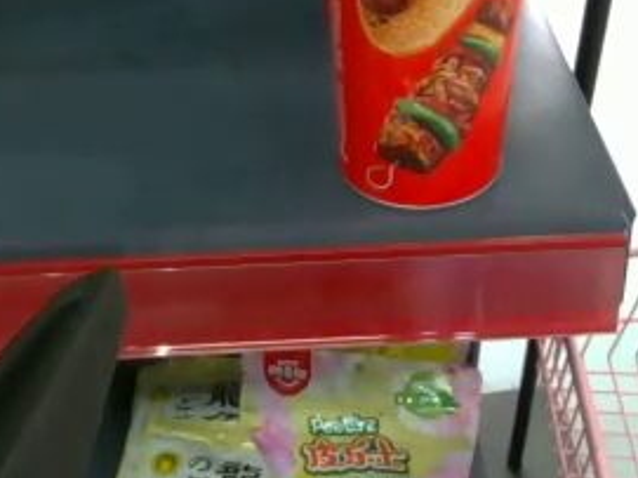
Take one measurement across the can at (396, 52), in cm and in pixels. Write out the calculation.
Real size ≈ 6.3 cm
Edge pixels: (333, 52), (514, 52)
Size in pixels = 514 − 333 = 181 px
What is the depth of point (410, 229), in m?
0.291
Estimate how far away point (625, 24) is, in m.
2.279
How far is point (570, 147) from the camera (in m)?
0.324
